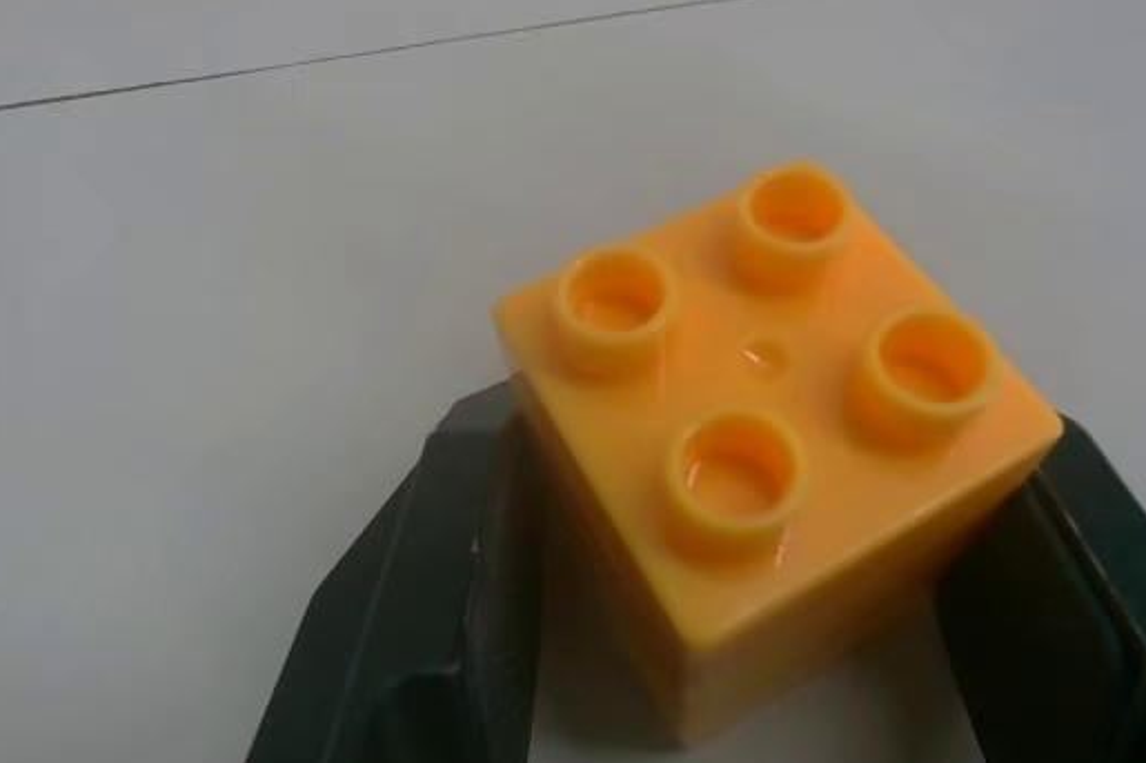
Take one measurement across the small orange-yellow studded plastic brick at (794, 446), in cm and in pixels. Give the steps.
Actual size ≈ 4.4 cm
Edges: (671, 221), (888, 617)
Apparent size = √((888 − 671)² + (617 − 221)²) = 452 px
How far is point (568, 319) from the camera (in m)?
0.072
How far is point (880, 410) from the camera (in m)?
0.068
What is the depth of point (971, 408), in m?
0.066
